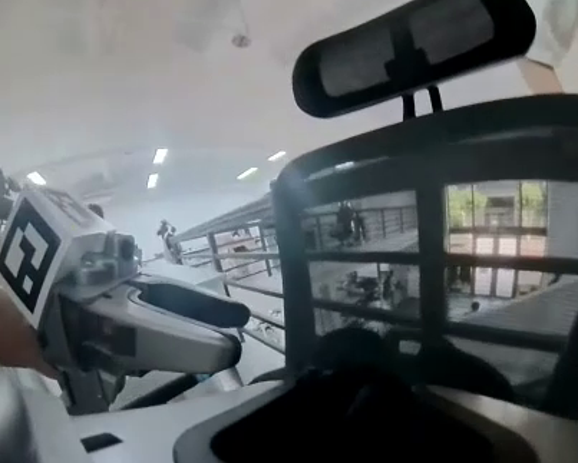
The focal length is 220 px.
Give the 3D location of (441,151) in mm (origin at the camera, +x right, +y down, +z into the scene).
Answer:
(185, -114, 233)

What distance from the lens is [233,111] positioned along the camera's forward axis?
4095 millimetres

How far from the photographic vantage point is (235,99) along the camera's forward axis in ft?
12.59

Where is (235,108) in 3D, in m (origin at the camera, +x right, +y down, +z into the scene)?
(-1.055, -2.277, 4.044)

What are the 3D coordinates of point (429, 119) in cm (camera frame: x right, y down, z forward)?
(17.1, -15.8, 23.9)

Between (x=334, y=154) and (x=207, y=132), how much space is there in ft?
15.96

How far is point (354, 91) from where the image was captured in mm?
330

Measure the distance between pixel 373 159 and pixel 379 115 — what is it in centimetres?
502.6

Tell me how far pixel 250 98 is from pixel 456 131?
14.469 feet

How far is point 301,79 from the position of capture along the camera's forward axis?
0.36m

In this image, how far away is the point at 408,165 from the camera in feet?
0.89

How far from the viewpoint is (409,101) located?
299 millimetres

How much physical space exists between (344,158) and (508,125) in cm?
23.8

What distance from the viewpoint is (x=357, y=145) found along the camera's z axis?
0.33 m

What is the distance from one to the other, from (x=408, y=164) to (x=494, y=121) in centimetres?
12.4

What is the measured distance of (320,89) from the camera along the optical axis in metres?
0.35

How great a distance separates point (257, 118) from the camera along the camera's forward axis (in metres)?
4.45
